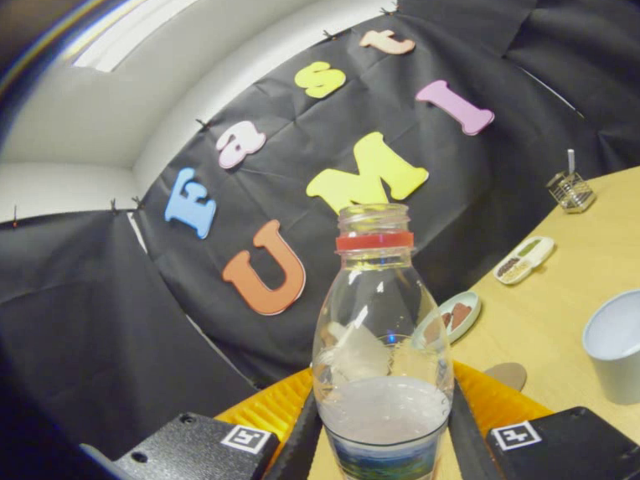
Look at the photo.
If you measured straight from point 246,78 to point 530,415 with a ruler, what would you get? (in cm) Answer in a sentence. The direct distance between point 246,78 and point 530,415 works out to 165.6 centimetres.
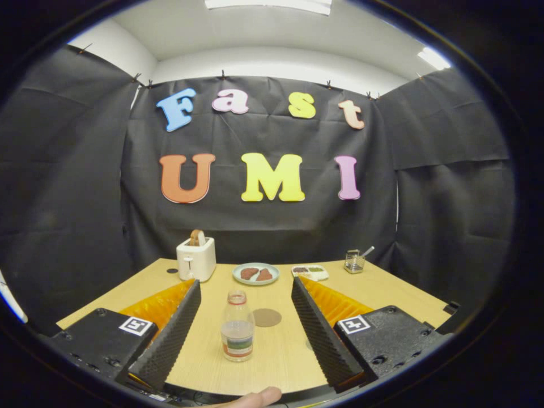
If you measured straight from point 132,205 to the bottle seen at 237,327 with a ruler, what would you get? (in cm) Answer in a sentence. The direct distance between point 132,205 and the bottle seen at 237,327 works out to 99.5 centimetres.
